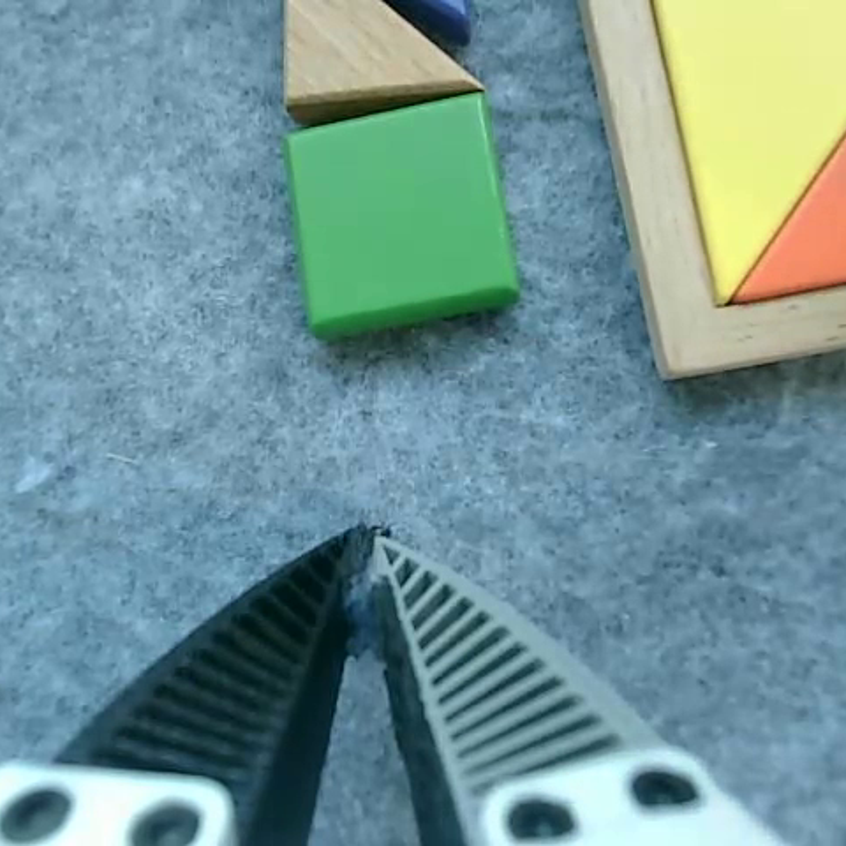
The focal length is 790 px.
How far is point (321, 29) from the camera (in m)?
0.133
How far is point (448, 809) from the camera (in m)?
0.078
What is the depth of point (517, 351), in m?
0.134
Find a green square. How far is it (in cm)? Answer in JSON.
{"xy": [400, 212], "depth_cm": 12.9}
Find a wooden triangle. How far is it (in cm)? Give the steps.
Pixel: (363, 59)
Edge pixels: (284, 62), (457, 62)
Apparent span = 457 − 284 = 173 px
True span ≈ 2.9 cm
Distance from the camera = focal length × true span ÷ apparent span = 790 × 2.9 ÷ 173 = 13.2 cm
